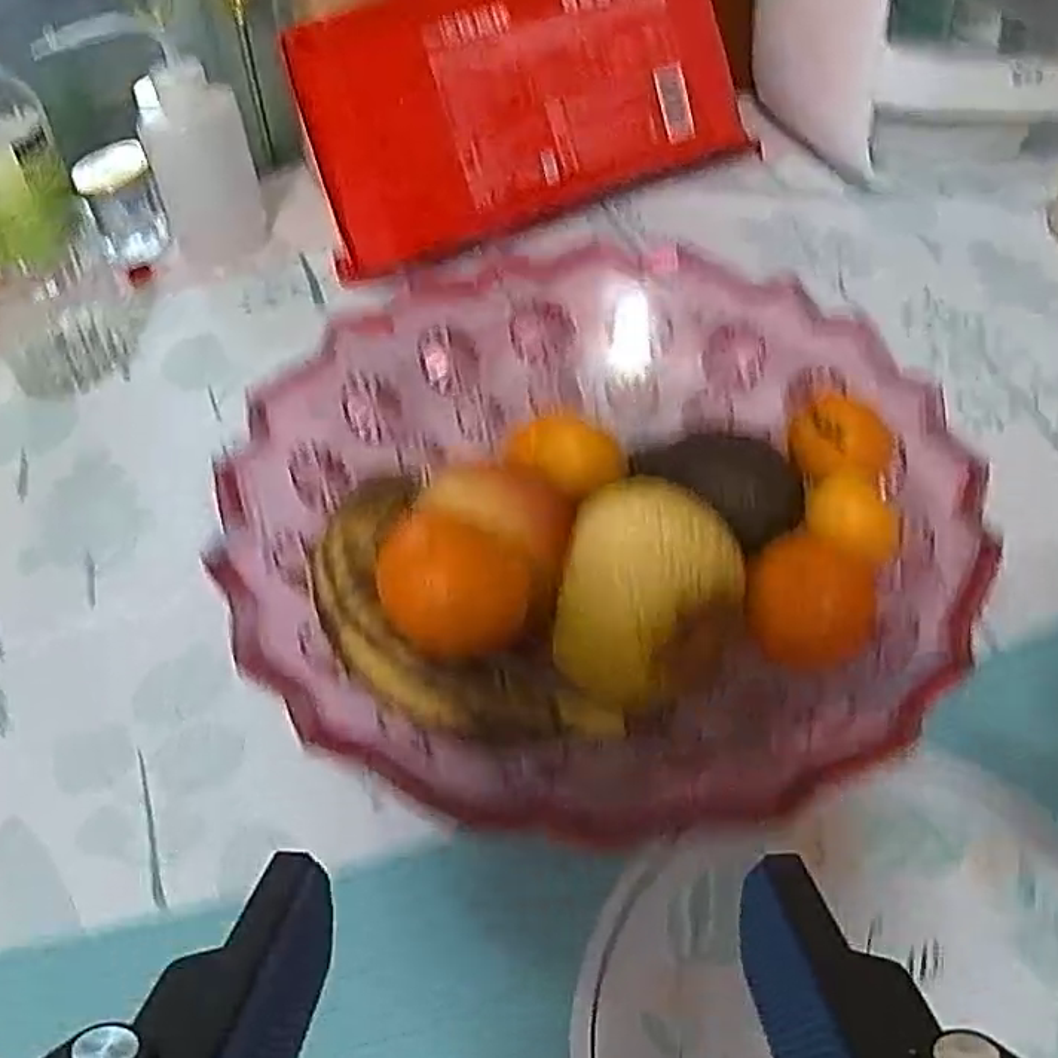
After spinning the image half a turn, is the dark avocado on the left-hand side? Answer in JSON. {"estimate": "yes"}
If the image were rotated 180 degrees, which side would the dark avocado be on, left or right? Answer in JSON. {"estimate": "left"}
